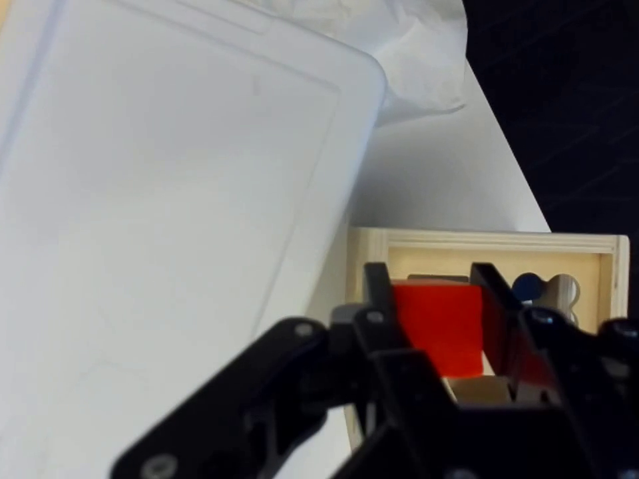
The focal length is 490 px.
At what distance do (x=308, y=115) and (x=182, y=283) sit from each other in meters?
0.12

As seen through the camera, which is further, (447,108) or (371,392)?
(447,108)

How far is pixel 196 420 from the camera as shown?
0.09 m

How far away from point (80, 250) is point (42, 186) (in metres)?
0.04

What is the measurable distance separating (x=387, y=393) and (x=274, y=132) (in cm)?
20.3

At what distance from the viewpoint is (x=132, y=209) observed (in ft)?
0.89

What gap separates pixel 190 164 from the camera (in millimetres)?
271

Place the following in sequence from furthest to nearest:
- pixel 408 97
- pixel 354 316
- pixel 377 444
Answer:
pixel 408 97, pixel 354 316, pixel 377 444

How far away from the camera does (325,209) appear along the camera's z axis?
26.9 centimetres

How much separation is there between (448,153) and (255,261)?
205mm

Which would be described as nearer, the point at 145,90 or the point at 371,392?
the point at 371,392

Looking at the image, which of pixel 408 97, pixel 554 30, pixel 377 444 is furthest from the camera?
pixel 554 30

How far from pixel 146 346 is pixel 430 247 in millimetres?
166

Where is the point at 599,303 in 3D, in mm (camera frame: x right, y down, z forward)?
(156, 35, 266)

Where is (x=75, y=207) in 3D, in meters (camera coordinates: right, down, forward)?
(-0.132, -0.018, 0.271)

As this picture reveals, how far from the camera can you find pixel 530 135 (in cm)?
118.7

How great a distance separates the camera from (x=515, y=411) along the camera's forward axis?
0.09 metres

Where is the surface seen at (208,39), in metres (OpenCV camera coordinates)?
(-0.060, -0.108, 0.267)

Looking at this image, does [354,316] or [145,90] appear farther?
[145,90]

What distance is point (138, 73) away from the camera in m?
0.27

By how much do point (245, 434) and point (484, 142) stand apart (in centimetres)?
35.8

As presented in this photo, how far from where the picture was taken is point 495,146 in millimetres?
396

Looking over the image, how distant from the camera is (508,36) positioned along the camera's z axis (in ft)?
3.87
